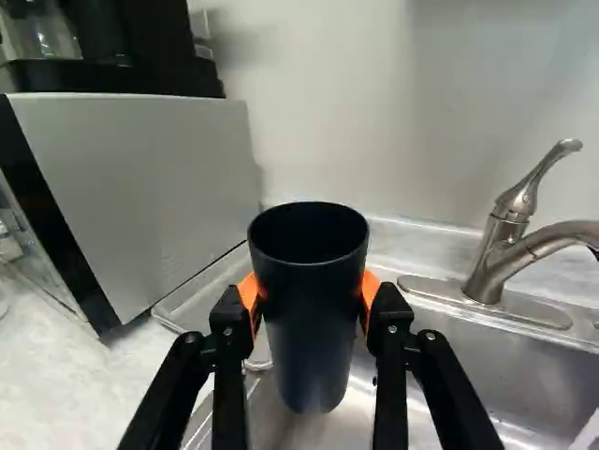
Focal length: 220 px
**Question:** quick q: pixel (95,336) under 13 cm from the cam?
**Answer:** No.

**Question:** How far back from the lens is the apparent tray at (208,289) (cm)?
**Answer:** 41.2 cm.

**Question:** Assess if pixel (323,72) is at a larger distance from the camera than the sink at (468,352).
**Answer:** Yes.

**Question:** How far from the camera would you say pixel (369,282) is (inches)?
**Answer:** 6.1 in.

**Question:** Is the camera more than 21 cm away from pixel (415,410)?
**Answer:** Yes.

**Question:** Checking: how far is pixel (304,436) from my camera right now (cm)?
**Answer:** 35.9 cm.

